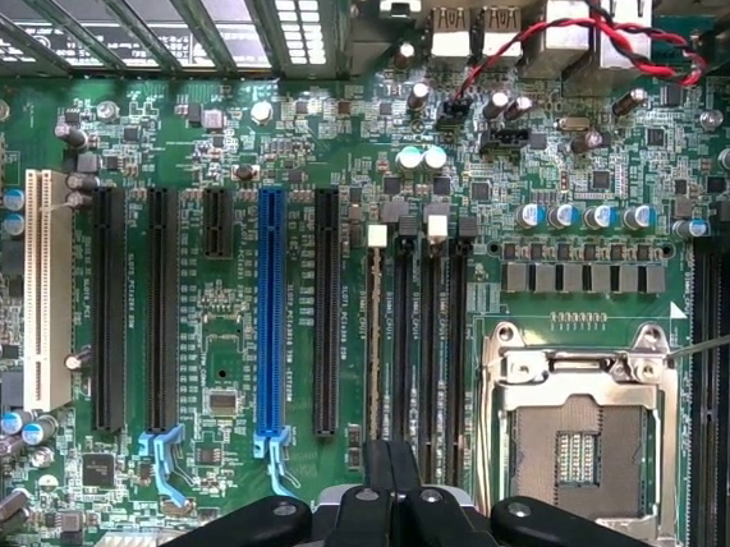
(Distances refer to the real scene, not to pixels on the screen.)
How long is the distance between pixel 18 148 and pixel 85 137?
0.026 meters

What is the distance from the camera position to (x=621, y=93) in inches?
7.65

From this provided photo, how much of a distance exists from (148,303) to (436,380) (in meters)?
0.113

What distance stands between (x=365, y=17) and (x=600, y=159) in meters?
0.104

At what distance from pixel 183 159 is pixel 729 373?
224 millimetres

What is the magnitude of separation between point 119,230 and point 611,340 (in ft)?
0.633

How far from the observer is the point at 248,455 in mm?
193

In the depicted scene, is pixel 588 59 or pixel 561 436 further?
pixel 561 436

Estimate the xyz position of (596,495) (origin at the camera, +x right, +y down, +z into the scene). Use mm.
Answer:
(88, 85, 195)

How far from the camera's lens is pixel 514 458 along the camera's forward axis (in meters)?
0.193

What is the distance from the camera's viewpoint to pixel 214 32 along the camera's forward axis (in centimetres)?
15.4

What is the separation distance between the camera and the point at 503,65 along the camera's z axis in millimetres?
189

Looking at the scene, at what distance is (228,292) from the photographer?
19.1 cm

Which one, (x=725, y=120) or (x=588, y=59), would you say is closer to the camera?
(x=588, y=59)

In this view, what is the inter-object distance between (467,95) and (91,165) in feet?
0.478

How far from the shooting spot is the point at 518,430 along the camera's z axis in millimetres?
193

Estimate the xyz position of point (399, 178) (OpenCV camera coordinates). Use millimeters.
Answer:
(13, -36, 192)

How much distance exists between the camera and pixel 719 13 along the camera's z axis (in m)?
0.177

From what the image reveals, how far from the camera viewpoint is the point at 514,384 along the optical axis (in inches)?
7.54

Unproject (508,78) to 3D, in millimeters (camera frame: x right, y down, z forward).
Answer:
(55, -75, 192)
